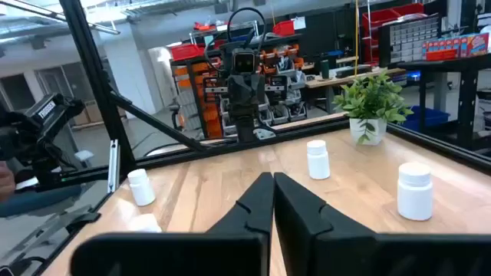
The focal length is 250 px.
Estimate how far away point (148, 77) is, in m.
5.04
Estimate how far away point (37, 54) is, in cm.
465.5
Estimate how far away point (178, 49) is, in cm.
243.8
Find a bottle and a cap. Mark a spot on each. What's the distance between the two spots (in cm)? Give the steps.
Bottle: pixel (317, 157), depth ≈ 47.1 cm
Cap: pixel (415, 172), depth ≈ 31.5 cm
Offset across the image ≈ 8.1 cm
Depth offset = 47.1 - 31.5 = 15.6 cm
Total distance = √(offset across the image² + depth offset²) = √(8.1² + 15.6²) = 17.6 cm
